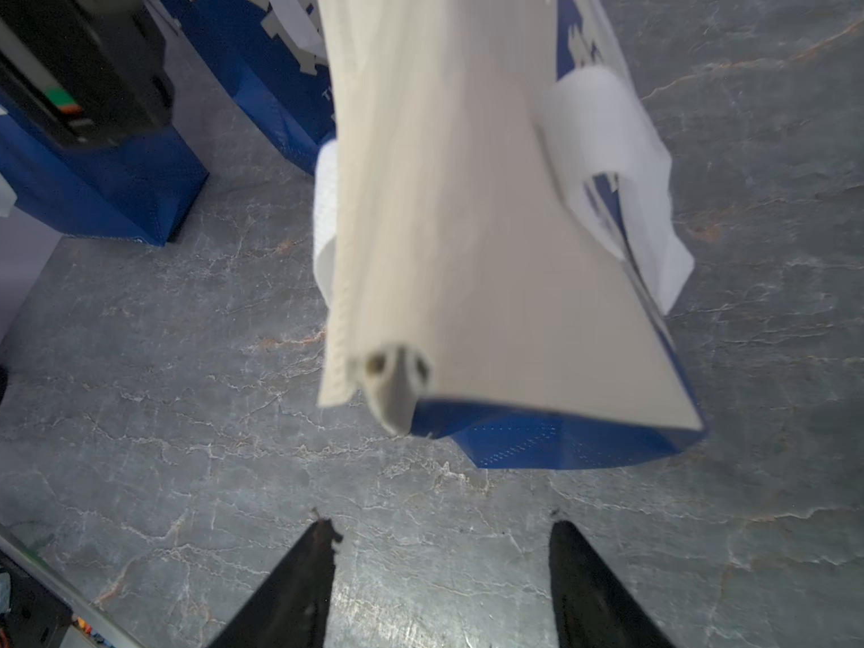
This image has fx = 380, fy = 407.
> Is the bag located at <259, 46> within a radius of 20 cm around the gripper fingertips? Format: JSON
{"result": false}
